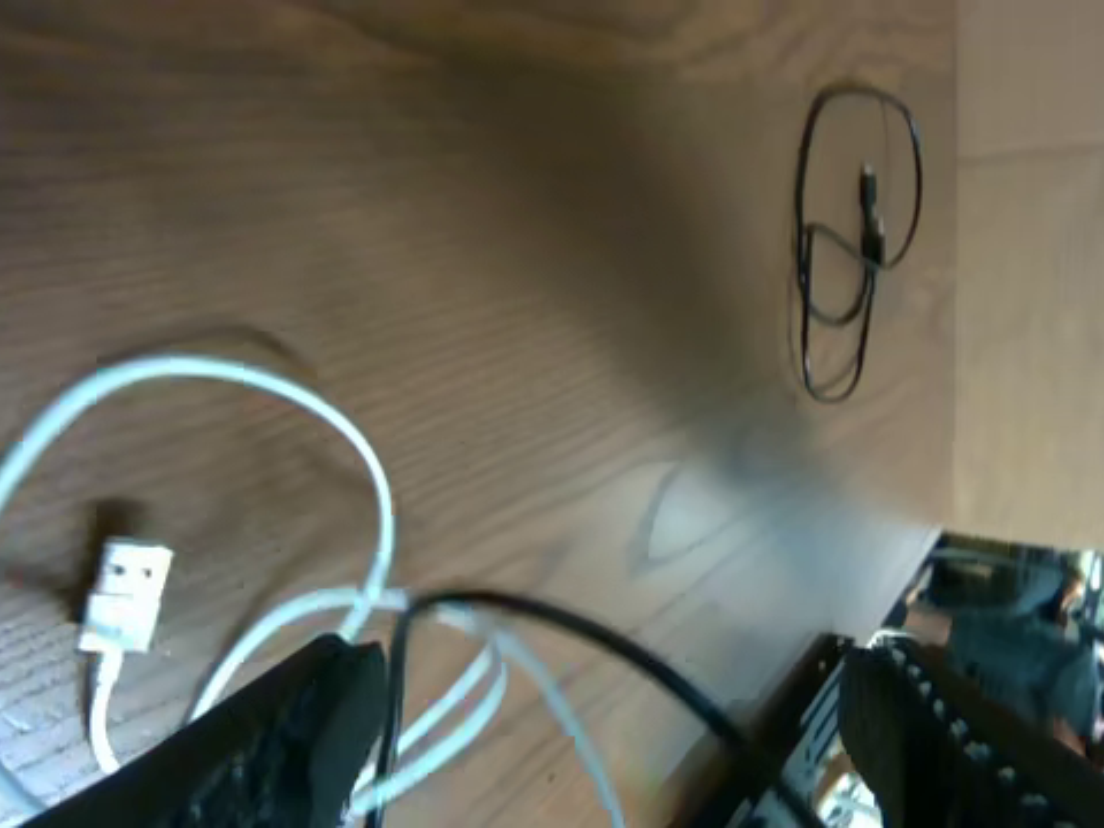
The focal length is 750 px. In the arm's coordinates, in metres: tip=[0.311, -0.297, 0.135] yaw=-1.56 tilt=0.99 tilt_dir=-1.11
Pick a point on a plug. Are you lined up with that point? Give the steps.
Plug: at (123, 601)
Going straight down, the gripper lands at: (132, 522)
Error right in the image ≈ -0.002 m
Error up in the image ≈ -0.019 m
Image right, in the arm's axes = (cos(yaw), sin(yaw)) = (cos(-1.56), sin(-1.56)) = (0.011, -1.000)
Image up, in the arm's axes = (-sin(yaw), cos(yaw)) = (1.000, 0.011)
Move = error right · image right + error up · image up = -0.002 · (0.011, -1.000) + (-0.019) · (1.000, 0.011) = (-0.019, 0.002) m
Target = tip + move = (0.311, -0.297) + (-0.019, 0.002) = (0.292, -0.295) m
Distance to move = √((-0.019)² + 0.002²) = 0.019 m
Lined up (within 0.02 m)? 0.019 < 0.02, so yes
